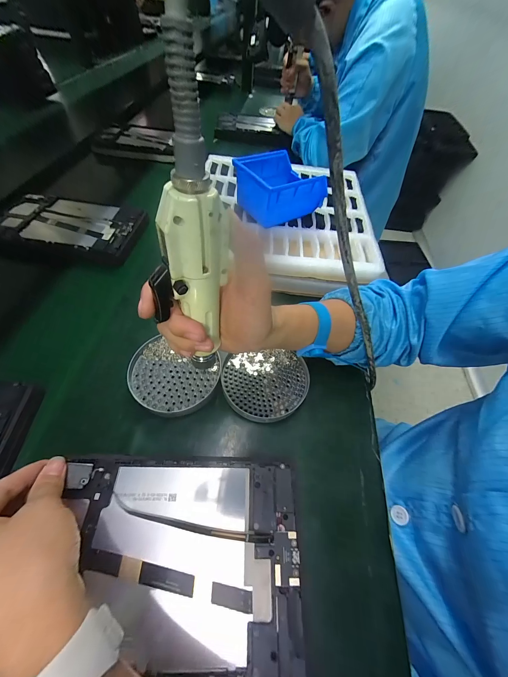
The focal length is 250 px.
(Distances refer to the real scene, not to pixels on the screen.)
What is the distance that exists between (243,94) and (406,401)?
1392mm

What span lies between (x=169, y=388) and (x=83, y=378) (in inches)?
4.53

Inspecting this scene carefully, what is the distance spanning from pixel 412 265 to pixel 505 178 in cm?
79.4

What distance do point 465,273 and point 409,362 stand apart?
0.13 metres

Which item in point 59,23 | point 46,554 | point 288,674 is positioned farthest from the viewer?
point 59,23

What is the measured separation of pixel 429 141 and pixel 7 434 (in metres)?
1.98

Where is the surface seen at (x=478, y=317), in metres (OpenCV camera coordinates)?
(0.231, -0.022, 0.255)

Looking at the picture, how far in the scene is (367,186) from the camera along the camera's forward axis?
81.9cm

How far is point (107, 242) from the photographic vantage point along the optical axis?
1.421ft

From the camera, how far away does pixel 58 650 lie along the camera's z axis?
0.410ft

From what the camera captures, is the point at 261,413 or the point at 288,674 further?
the point at 261,413

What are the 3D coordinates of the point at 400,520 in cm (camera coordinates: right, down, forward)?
(17.6, 21.8, 29.8)

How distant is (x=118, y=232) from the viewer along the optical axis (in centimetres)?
45.1

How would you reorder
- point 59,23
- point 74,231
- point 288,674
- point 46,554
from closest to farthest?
point 46,554, point 288,674, point 74,231, point 59,23

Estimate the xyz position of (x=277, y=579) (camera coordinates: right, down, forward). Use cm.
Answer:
(2.0, 20.5, 21.1)

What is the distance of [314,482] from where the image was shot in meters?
0.28

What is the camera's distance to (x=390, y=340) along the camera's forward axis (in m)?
0.31

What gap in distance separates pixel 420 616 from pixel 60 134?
1197mm

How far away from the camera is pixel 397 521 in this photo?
298 mm

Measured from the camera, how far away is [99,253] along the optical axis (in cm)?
42.3

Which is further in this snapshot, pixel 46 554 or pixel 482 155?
pixel 482 155

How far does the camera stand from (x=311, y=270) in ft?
1.31

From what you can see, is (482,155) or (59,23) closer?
(59,23)
